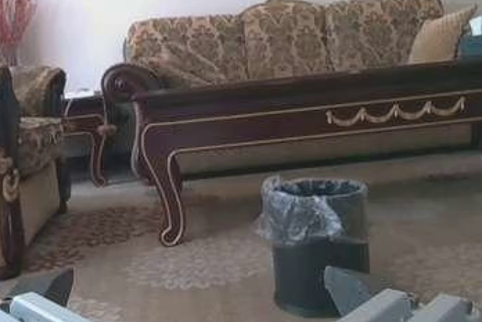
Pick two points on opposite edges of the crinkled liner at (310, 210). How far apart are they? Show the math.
Real size ≈ 21.4 cm
Opposite edges: (262, 210), (364, 210)
Size in the image = 364 − 262 = 102 px
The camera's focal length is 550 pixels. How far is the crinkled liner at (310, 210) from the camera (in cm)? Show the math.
Distance from the camera = focal length × real size / size in the image = 550 × 21.4 / 102 = 115.4 cm
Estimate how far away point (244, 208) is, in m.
2.204
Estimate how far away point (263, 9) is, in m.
3.516
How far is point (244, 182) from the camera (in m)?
2.742
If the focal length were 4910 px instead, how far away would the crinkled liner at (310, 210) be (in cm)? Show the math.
Distance from the camera = focal length × real size / size in the image = 4910 × 21.4 / 102 = 1030.1 cm
